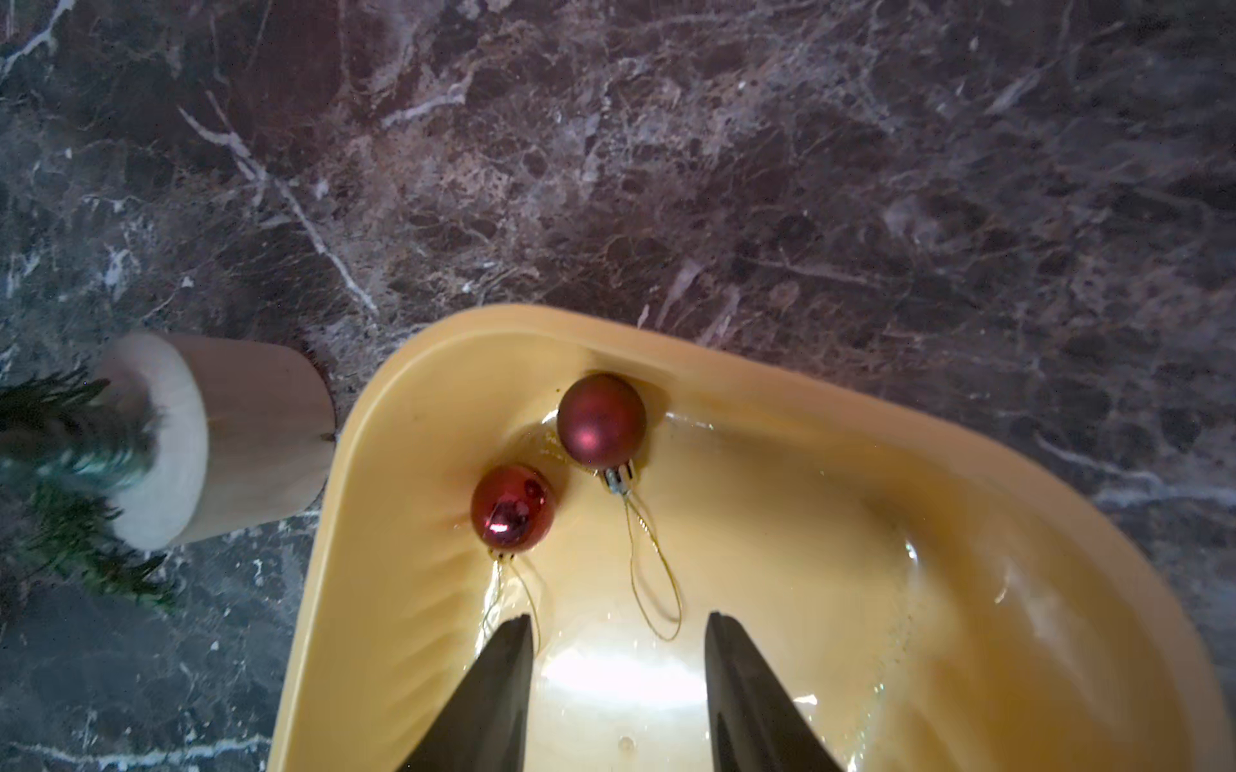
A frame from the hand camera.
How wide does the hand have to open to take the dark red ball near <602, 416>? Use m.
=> 0.027 m
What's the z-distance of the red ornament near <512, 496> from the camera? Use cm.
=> 14.1 cm
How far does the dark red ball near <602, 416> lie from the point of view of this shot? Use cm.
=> 12.9 cm
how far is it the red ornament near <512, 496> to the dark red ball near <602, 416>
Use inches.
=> 1.6 in
